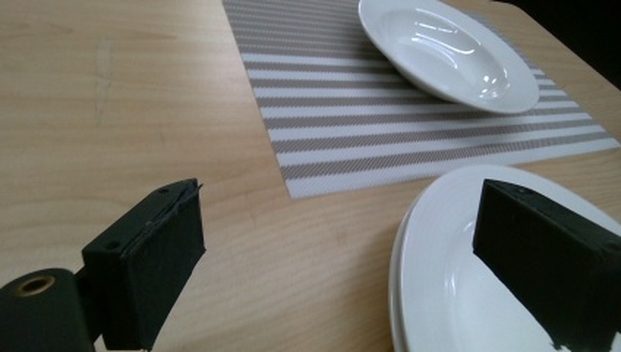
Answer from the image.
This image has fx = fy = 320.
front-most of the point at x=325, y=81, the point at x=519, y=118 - the point at x=325, y=81
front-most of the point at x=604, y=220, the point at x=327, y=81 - the point at x=604, y=220
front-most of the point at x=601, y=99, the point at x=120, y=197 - the point at x=120, y=197
